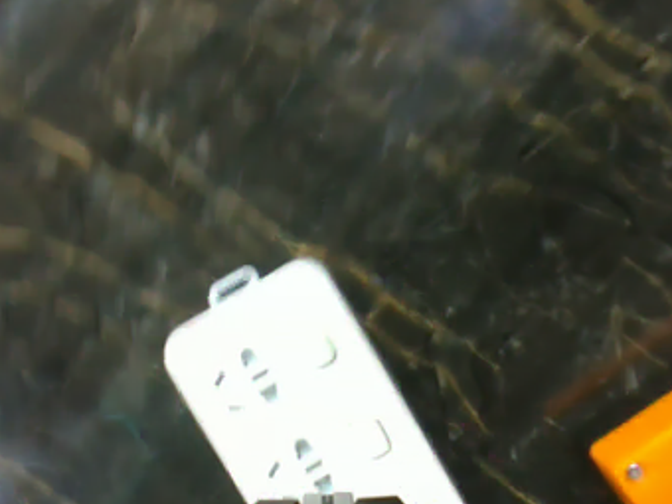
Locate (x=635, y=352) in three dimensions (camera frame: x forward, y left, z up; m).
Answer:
(0.376, -0.127, -0.043)

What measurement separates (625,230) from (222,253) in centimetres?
17.2

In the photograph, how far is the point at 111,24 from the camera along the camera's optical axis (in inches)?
15.18

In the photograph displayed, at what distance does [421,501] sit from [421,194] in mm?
126

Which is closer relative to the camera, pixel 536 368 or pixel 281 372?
pixel 281 372

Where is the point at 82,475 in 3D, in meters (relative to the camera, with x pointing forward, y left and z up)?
(0.381, 0.108, -0.095)

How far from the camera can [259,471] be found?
1.150 feet

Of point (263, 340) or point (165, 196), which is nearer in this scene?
point (263, 340)

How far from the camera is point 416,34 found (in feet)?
1.255

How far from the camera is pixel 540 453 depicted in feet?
1.235

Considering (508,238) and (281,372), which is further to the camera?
(508,238)

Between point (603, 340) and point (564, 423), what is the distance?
0.128 feet

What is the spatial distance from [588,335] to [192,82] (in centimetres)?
20.0

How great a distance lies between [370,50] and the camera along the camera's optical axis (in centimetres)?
38.3

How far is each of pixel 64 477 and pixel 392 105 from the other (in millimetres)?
211

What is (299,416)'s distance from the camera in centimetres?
35.1

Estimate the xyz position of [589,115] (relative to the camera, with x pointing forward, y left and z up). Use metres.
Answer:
(0.379, -0.108, 0.058)

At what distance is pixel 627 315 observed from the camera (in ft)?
1.236

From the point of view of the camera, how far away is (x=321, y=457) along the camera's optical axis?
0.350 m

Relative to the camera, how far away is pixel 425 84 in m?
0.382

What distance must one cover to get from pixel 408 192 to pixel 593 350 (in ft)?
0.339
